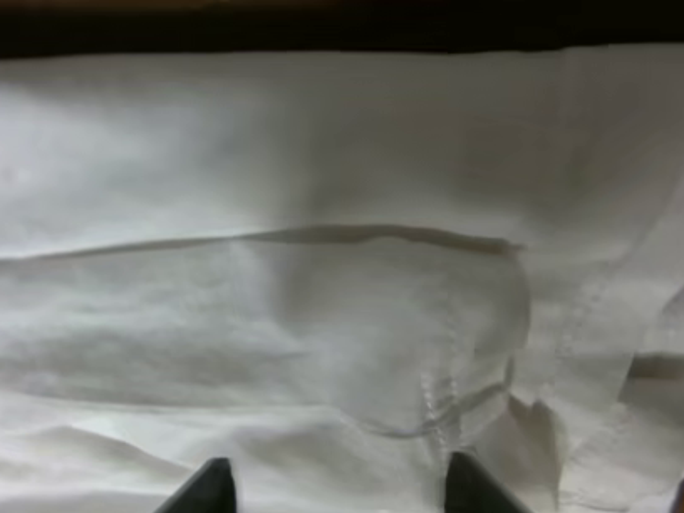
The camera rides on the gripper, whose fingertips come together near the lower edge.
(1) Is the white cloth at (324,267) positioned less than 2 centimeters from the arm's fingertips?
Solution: No
